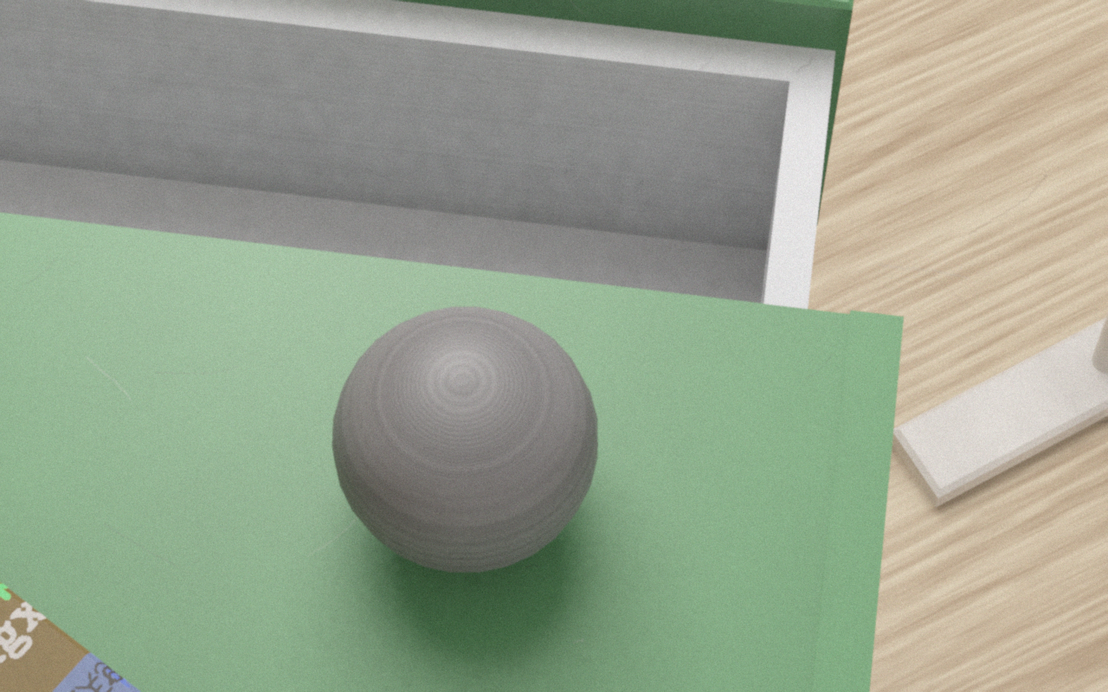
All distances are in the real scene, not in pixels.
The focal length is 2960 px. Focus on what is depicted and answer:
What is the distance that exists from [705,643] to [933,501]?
0.554 meters

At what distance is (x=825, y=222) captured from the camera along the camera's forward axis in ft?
3.548

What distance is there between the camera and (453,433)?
1.488ft

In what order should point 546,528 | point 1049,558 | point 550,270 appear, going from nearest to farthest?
1. point 546,528
2. point 550,270
3. point 1049,558

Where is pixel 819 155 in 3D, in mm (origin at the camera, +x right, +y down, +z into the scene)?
(50, -36, 555)

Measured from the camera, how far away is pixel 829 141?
595 mm

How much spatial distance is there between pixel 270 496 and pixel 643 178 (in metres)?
0.140

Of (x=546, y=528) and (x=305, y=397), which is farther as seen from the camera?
(x=305, y=397)

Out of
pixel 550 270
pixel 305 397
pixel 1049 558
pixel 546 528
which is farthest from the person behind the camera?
pixel 1049 558

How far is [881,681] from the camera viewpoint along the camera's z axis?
1000 mm

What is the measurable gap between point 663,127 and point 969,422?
469 millimetres

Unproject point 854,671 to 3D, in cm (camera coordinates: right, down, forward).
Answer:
(4.9, 5.3, 47.9)

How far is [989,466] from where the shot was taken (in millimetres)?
1025

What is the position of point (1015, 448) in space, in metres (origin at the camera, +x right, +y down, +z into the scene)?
(0.160, 0.036, 1.027)

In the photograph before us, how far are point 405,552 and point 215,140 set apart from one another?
16.9cm

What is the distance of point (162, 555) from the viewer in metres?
0.489

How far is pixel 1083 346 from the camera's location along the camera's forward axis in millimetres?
1045

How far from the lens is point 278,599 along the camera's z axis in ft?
1.592

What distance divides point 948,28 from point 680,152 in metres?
0.549

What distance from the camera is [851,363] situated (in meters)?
0.505

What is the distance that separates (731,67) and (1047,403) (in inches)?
19.53
